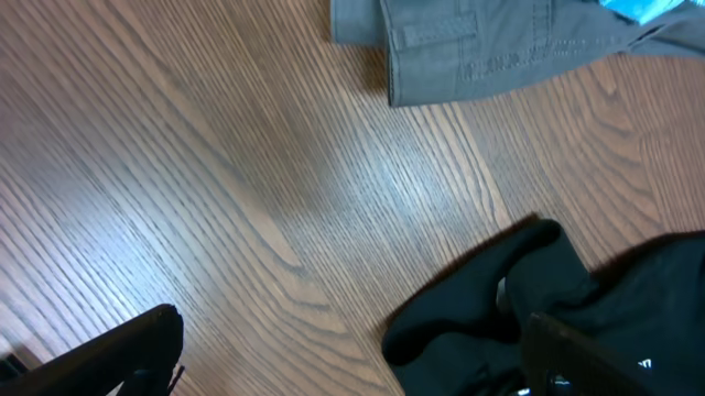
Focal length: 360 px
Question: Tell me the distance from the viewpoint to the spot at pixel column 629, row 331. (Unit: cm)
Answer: The spot at pixel column 629, row 331 sits about 31.0 centimeters away.

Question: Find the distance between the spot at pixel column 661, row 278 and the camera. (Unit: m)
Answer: 0.309 meters, roughly.

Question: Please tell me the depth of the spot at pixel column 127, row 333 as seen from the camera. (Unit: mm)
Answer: I'd estimate 74 millimeters.

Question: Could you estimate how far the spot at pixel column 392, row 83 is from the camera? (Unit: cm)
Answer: Its depth is about 19.2 centimeters.

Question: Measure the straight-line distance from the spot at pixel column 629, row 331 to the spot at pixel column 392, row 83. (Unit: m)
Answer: Somewhere around 0.308 meters.

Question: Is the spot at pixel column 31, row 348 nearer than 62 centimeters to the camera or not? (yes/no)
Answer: yes

